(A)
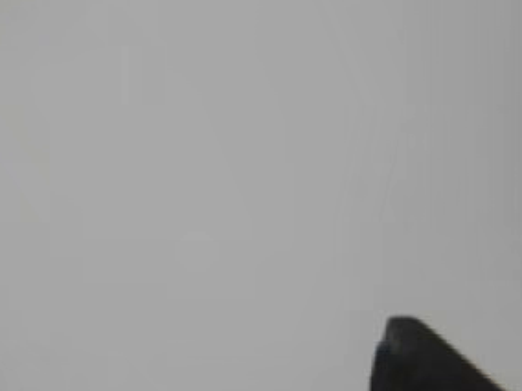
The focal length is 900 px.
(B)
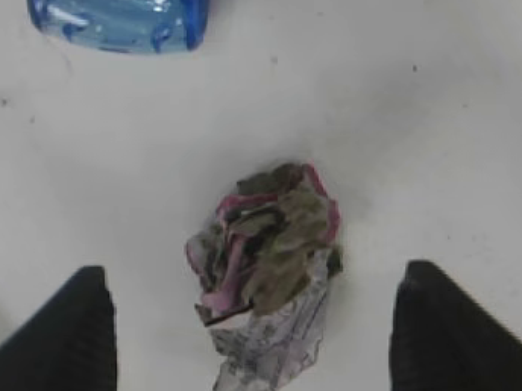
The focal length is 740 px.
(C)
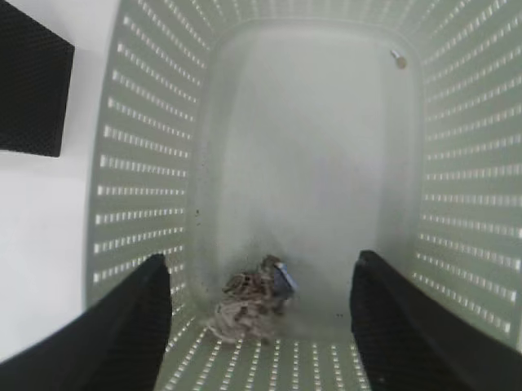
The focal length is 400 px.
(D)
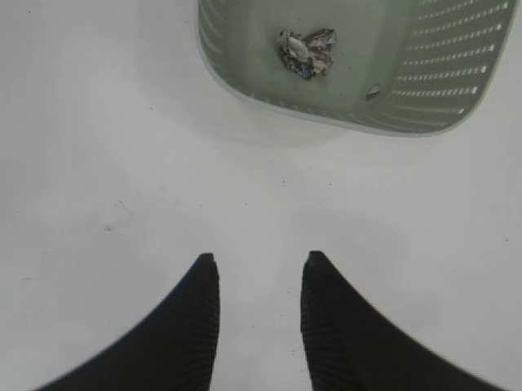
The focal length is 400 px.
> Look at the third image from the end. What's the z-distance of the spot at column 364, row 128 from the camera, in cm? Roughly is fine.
17
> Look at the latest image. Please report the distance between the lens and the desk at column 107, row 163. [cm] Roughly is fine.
27
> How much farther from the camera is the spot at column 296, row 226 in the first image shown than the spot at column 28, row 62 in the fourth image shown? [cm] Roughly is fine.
14
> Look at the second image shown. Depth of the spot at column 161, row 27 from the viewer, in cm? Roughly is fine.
15
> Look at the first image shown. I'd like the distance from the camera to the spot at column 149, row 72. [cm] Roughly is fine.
44
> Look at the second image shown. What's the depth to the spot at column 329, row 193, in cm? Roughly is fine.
18
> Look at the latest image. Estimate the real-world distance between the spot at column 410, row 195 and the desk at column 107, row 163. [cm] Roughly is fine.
22
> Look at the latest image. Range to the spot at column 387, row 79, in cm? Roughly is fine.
28
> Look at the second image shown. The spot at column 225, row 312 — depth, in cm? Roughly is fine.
16
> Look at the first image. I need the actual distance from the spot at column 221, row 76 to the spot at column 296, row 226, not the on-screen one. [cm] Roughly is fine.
9
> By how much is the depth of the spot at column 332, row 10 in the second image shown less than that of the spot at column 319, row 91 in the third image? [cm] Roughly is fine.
7
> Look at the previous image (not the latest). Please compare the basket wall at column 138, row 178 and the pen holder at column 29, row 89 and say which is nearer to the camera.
basket wall
